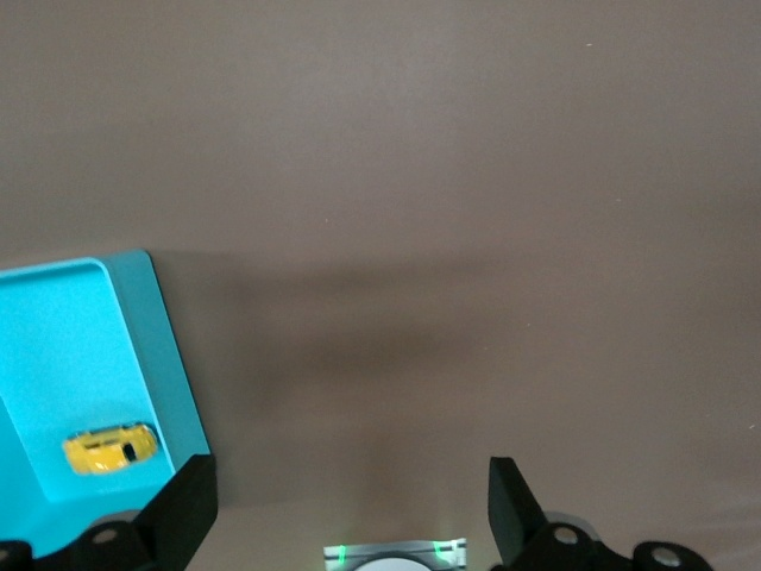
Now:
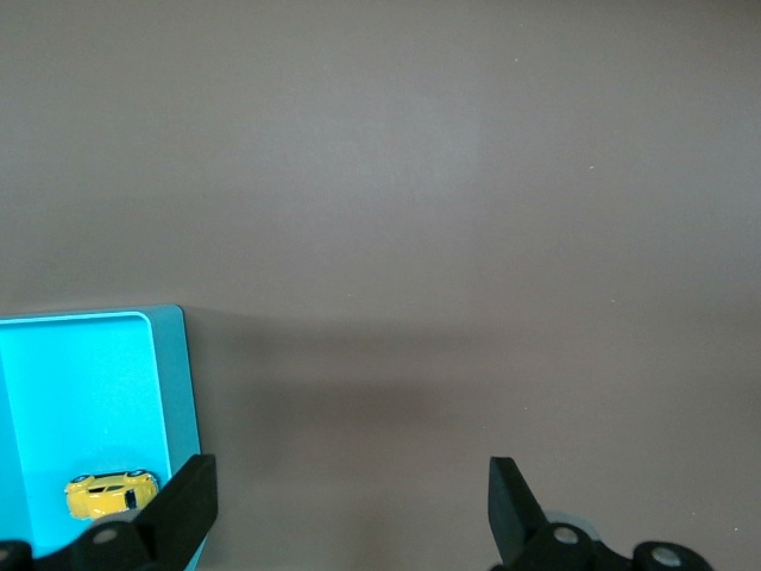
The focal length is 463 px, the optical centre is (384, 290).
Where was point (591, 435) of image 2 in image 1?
[600, 347]
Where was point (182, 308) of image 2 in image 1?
[148, 252]
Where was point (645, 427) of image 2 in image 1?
[657, 334]
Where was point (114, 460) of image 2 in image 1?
[106, 415]
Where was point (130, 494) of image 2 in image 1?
[128, 447]
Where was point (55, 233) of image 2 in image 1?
out of view
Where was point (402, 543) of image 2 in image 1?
[410, 470]
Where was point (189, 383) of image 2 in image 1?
[168, 331]
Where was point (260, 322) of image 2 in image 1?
[235, 259]
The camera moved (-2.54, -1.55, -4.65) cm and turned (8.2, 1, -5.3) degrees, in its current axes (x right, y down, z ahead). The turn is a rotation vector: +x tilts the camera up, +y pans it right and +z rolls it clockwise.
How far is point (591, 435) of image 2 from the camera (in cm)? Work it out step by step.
Same point in image 1: (600, 347)
Lens distortion: small
With the camera's turn undone = (600, 347) rotated by (-8.2, -1, 5.3) degrees = (587, 435)
Parallax in x = 587 - 591 = -4 px, too small to triangulate
Depth by eye ≈ 59.3 cm
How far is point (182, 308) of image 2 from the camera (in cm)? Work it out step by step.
Same point in image 1: (148, 252)
Lens distortion: small
With the camera's turn undone = (148, 252) rotated by (-8.2, -1, 5.3) degrees = (140, 296)
Parallax in x = 140 - 182 = -42 px
Pixels from centre = 140 - 384 = -244 px
Depth = (focal length × move right - pixels from centre × move ahead) / parallax = (463 × (-2.54) - (-244) × (-4.65)) / (-42) = (-1176.02 - 1134.6) / (-42) = -2310.62 / (-42) = 55.0 cm
